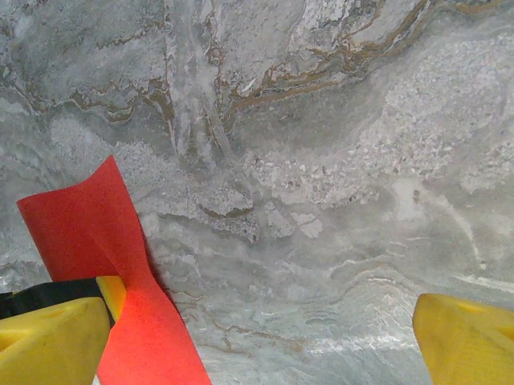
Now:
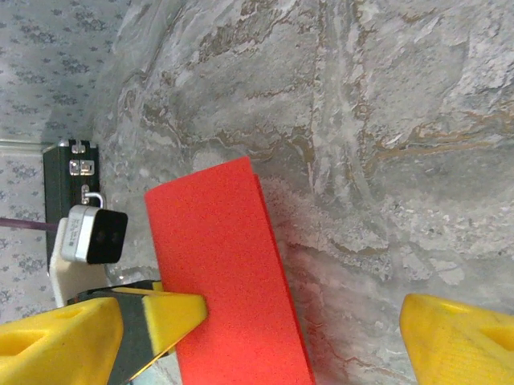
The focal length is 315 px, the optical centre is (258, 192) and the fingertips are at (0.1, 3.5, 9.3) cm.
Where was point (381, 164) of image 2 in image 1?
[239, 114]
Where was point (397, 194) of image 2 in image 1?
[256, 147]
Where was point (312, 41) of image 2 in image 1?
out of view
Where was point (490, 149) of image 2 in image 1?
[336, 89]
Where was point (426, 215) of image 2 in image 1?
[284, 167]
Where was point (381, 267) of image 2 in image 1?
[249, 228]
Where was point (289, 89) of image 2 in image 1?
[140, 34]
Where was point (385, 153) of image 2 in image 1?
[241, 102]
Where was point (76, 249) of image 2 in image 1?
out of view
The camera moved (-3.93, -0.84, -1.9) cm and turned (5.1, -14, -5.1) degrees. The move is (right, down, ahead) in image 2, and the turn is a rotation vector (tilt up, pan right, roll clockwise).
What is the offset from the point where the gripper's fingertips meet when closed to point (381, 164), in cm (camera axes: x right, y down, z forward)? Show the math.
Same point in image 1: (239, 114)
Lens distortion: small
Without the rotation = (239, 114) rotated by (-5.1, 14, 5.1) degrees = (322, 144)
Shift in x = 322 - 381 = -59 px
Pixels from centre = 322 - 258 = 64 px
Depth = (focal length × move right - pixels from centre × move ahead) / shift = (315 × (-3.93) - 64 × (-1.9)) / (-59) = (-1237.95 - (-121.6)) / (-59) = -1116.35 / (-59) = 18.9 cm
Right of the camera = (x - centre x) × depth / focal length = (381 - 258) × 18.9 / 315 = 7.4 cm
Down from the camera = (y - centre y) × depth / focal length = (164 - 192) × 18.9 / 315 = -1.7 cm
Offset = (right, down, depth) - fingertips = (7.4, -1.7, 18.9) - (0.1, 3.5, 9.3) = (7.3, -5.2, 9.6) cm
If I closed now, would that point be between the fingertips? no
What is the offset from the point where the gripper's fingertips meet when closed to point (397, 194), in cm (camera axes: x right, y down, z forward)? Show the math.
Same point in image 1: (256, 147)
Lens distortion: small
Without the rotation = (256, 147) rotated by (-5.1, 14, 5.1) degrees = (337, 178)
Shift in x = 337 - 397 = -60 px
Pixels from centre = 337 - 258 = 79 px
Depth = (focal length × move right - pixels from centre × move ahead) / shift = (315 × (-3.93) - 79 × (-1.9)) / (-60) = (-1237.95 - (-150.1)) / (-60) = -1087.85 / (-60) = 18.1 cm
Right of the camera = (x - centre x) × depth / focal length = (397 - 258) × 18.1 / 315 = 8.0 cm
Down from the camera = (y - centre y) × depth / focal length = (194 - 192) × 18.1 / 315 = 0.1 cm
Offset = (right, down, depth) - fingertips = (8.0, 0.1, 18.1) - (0.1, 3.5, 9.3) = (7.9, -3.4, 8.8) cm
If I closed now, would that point be between the fingertips? no
